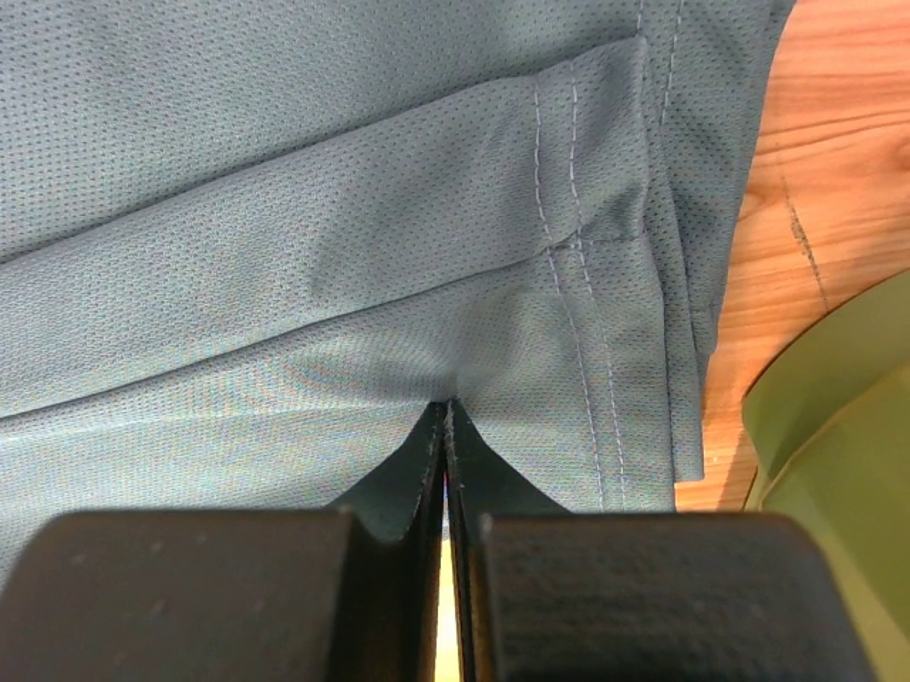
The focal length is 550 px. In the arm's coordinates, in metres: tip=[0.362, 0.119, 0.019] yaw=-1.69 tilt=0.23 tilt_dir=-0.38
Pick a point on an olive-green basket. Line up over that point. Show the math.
Olive-green basket: at (839, 412)
Where the gripper would land: (444, 413)
Offset right in the image ≈ 0.085 m
Offset up in the image ≈ 0.021 m
Image right, in the arm's axes = (cos(yaw), sin(yaw)) = (cos(-1.69), sin(-1.69)) = (-0.119, -0.993)
Image up, in the arm's axes = (-sin(yaw), cos(yaw)) = (0.993, -0.119)
Move = offset right · image right + offset up · image up = 0.085 · (-0.119, -0.993) + 0.021 · (0.993, -0.119) = (0.011, -0.087) m
New position = tip + move = (0.362, 0.119) + (0.011, -0.087) = (0.373, 0.032) m
Length of the move = √(0.011² + (-0.087)²) = 0.088 m
Lined up already (within 0.02 m)? 0.088 ≥ 0.02, so no
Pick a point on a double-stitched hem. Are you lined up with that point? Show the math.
Double-stitched hem: at (566, 213)
Where the gripper would land: (444, 413)
Offset right in the image ≈ 0.026 m
Offset up in the image ≈ 0.057 m
Image right, in the arm's axes = (cos(yaw), sin(yaw)) = (cos(-1.69), sin(-1.69)) = (-0.119, -0.993)
Image up, in the arm's axes = (-sin(yaw), cos(yaw)) = (0.993, -0.119)
Move = offset right · image right + offset up · image up = 0.026 · (-0.119, -0.993) + 0.057 · (0.993, -0.119) = (0.054, -0.033) m
New position = tip + move = (0.362, 0.119) + (0.054, -0.033) = (0.416, 0.086) m
Length of the move = √(0.054² + (-0.033)²) = 0.063 m
Lined up (within 0.02 m)? 0.063 ≥ 0.02, so no
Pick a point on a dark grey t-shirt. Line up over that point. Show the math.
Dark grey t-shirt: at (285, 213)
Where the gripper would land: (444, 413)
Offset right in the image ≈ -0.033 m
Offset up in the image ≈ 0.057 m
Image right, in the arm's axes = (cos(yaw), sin(yaw)) = (cos(-1.69), sin(-1.69)) = (-0.119, -0.993)
Image up, in the arm's axes = (-sin(yaw), cos(yaw)) = (0.993, -0.119)
Move = offset right · image right + offset up · image up = -0.033 · (-0.119, -0.993) + 0.057 · (0.993, -0.119) = (0.061, 0.026) m
New position = tip + move = (0.362, 0.119) + (0.061, 0.026) = (0.423, 0.145) m
Length of the move = √(0.061² + 0.026²) = 0.066 m
Lined up already (within 0.02 m)? 0.066 ≥ 0.02, so no
